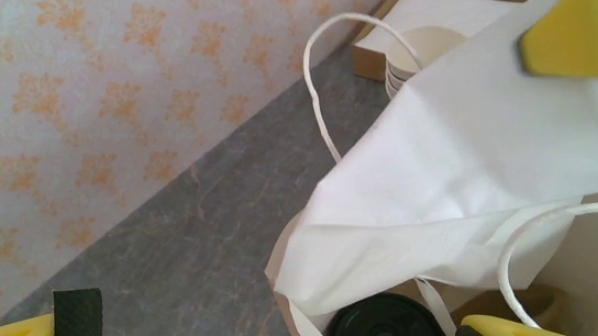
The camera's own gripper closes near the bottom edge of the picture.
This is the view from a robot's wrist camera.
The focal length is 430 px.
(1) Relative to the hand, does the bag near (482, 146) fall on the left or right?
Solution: Right
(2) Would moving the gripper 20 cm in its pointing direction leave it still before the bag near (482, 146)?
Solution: No
